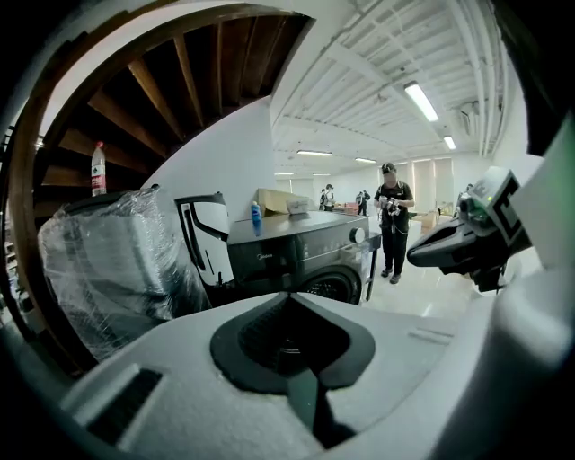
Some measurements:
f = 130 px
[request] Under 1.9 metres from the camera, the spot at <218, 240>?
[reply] Yes.
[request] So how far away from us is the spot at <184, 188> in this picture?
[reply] Approx. 131.2 centimetres.
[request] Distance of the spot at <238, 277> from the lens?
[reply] Approx. 39.0 centimetres.
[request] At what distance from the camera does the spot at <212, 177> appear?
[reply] Approx. 143.7 centimetres.
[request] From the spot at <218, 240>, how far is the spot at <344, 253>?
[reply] Approx. 104.5 centimetres.
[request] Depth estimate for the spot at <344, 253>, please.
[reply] Approx. 51.8 centimetres.
